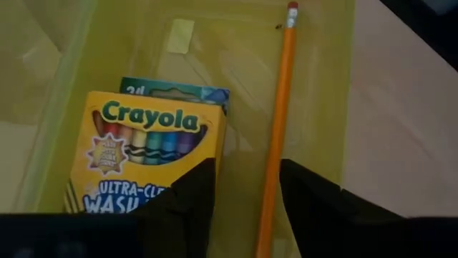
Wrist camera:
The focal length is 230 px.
The separation between the fingertips and the crayon box located at (x=147, y=155) measures 5.3 centimetres.
Measured from the fingertips, the orange pencil located at (x=275, y=122) is 4.2 centimetres away.
